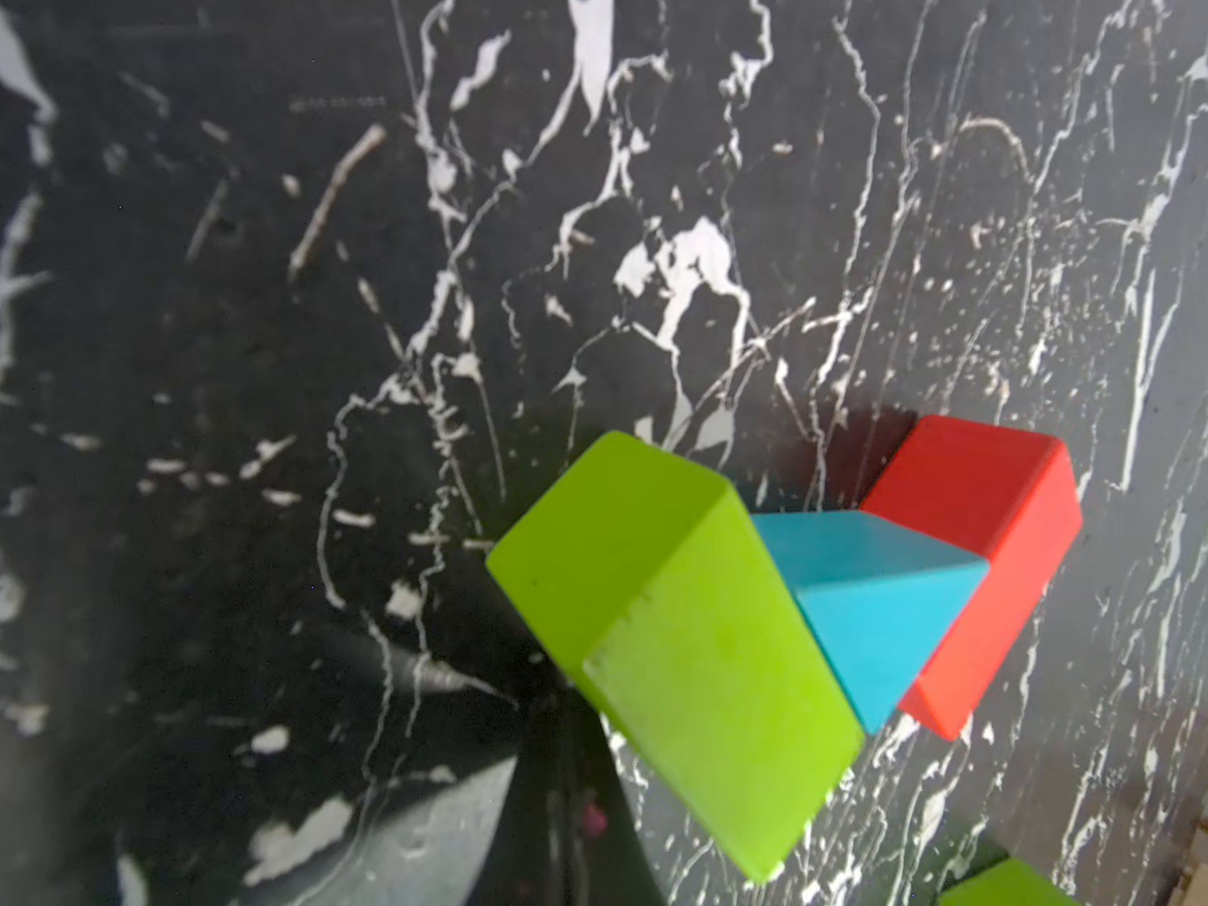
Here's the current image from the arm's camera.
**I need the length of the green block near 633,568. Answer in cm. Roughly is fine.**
6

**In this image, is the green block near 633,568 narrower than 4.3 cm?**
Yes

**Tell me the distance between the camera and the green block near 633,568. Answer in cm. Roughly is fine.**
7

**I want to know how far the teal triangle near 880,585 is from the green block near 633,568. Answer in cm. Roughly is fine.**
5

